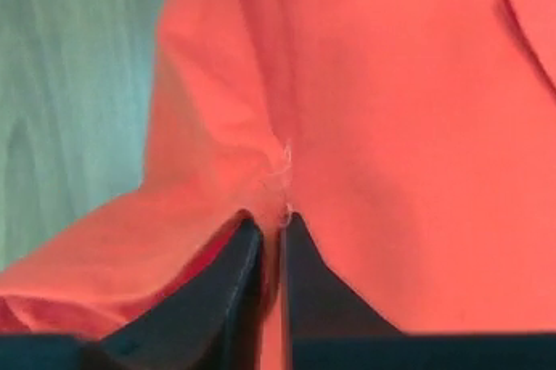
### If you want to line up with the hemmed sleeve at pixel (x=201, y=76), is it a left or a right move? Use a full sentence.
In the photo, the hemmed sleeve at pixel (x=201, y=76) is found to the left of the gripper.

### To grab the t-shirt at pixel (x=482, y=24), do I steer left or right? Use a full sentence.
To line up with the t-shirt at pixel (x=482, y=24), the gripper must shift right.

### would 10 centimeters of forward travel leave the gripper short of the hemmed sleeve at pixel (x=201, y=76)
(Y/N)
N.

